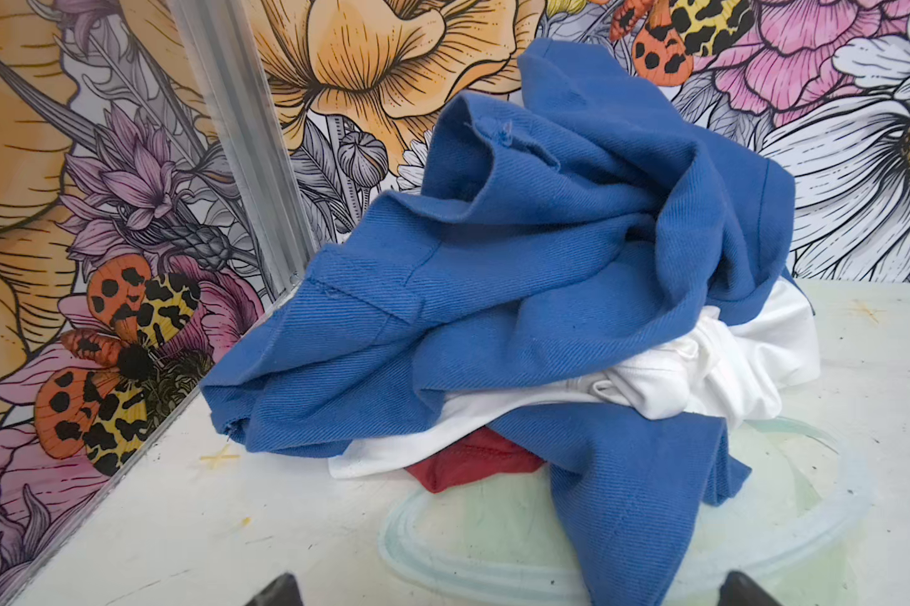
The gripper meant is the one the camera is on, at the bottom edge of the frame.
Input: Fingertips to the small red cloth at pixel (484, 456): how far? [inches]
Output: I estimate 5.3 inches.
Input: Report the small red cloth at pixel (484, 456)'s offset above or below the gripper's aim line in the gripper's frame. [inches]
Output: It's 2.3 inches down in the gripper's frame.
